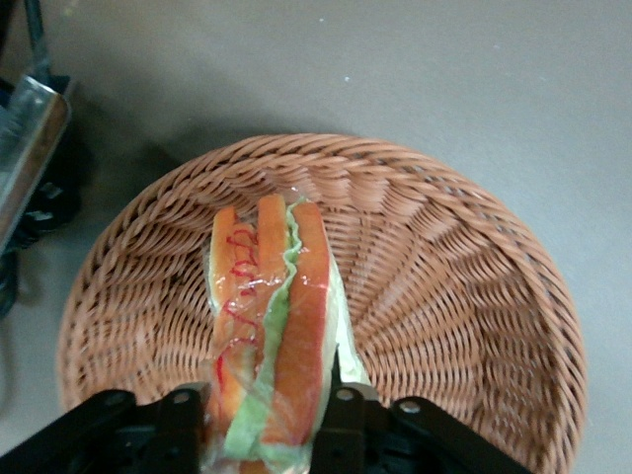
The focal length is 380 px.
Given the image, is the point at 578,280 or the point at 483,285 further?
the point at 578,280

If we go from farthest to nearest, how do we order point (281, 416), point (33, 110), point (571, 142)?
point (571, 142)
point (33, 110)
point (281, 416)

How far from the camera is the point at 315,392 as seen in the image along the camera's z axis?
107mm

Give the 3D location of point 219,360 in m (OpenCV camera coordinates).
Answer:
(-0.031, 0.037, 0.118)

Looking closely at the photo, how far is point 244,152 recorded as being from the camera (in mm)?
187

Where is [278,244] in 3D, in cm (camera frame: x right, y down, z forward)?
(-1.5, 0.1, 14.2)

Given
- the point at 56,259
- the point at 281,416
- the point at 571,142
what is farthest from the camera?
the point at 56,259

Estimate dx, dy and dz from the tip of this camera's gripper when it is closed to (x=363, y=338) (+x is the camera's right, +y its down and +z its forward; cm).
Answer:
(4.1, 0.9, 8.2)

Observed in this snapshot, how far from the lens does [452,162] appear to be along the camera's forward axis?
0.236 m

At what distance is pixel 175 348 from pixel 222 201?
0.113 meters

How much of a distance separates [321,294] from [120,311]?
0.159 meters

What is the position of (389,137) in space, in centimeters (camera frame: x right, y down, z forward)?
(4.3, -6.4, 23.5)

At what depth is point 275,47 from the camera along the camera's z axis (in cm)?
22.8

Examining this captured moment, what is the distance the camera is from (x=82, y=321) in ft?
0.691

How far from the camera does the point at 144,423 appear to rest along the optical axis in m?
0.104

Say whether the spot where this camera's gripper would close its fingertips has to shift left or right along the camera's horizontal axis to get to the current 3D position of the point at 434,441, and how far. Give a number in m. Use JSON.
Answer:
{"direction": "right", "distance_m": 0.041}

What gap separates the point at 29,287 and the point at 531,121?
350 millimetres

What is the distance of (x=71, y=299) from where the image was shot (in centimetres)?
20.8

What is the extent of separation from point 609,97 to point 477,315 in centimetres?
15.0

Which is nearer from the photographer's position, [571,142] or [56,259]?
[571,142]

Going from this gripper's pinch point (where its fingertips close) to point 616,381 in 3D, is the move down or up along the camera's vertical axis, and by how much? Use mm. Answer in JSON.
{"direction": "down", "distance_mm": 42}

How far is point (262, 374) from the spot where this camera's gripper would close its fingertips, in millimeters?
56

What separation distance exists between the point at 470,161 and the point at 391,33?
9.0 centimetres

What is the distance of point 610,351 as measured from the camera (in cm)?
25.5

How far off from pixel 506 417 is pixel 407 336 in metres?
0.076

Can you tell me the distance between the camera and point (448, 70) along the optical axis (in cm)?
22.6

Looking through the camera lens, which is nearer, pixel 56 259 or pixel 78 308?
pixel 78 308
